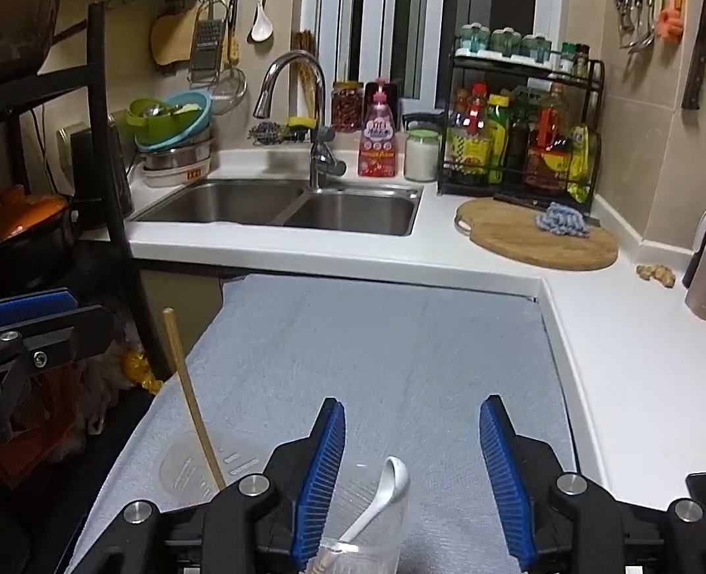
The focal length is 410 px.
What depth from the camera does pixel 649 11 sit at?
0.512 metres

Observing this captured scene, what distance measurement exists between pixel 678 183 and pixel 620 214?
19.7cm

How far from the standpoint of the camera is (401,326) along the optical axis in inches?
22.76

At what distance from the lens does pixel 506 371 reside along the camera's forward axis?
483 mm

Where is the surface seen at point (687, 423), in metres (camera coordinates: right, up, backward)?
(0.369, -0.150, -0.317)

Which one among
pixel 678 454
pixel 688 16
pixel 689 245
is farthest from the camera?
pixel 689 245

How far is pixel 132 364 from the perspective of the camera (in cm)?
86.5

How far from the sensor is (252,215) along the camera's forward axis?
116.7cm

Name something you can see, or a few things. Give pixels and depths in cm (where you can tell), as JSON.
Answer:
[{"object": "bottle rack", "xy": [523, 137], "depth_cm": 92.8}, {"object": "white ceramic spoon", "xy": [375, 503]}, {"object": "round cutting board", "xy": [543, 242], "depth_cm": 69.0}, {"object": "dark shelf rack", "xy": [102, 157], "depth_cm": 64.1}, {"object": "sink", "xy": [293, 209], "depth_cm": 94.9}, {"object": "white countertop", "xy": [642, 381], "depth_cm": 38.6}]

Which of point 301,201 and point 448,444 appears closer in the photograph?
point 448,444

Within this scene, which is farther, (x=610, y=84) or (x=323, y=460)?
(x=610, y=84)

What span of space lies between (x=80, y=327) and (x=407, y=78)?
3.964ft

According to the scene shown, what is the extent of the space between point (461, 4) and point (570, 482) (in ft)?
4.178

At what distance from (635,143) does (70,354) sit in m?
0.930

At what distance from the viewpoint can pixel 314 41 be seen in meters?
1.100

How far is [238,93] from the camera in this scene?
112.3 cm

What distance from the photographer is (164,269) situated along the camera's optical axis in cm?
78.4

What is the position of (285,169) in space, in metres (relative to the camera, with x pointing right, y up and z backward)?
(-0.214, 0.360, -1.201)
